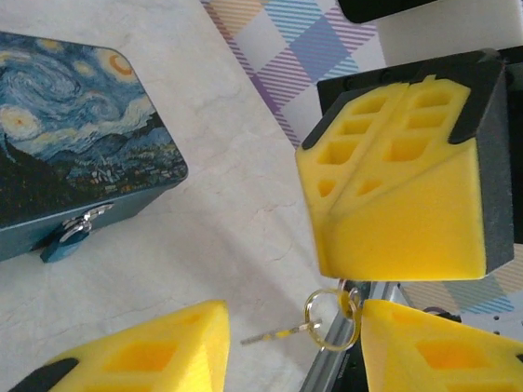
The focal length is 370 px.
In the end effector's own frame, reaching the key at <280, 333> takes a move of 1.3cm to the left, 24.0cm down and 20.6cm forward.
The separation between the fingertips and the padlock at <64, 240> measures 21.7cm.
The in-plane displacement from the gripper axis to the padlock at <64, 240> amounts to 15.5cm to the left and 7.2cm down.
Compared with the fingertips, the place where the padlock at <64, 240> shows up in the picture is higher.
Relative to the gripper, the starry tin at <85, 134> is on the left.
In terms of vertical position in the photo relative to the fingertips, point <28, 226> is further up.
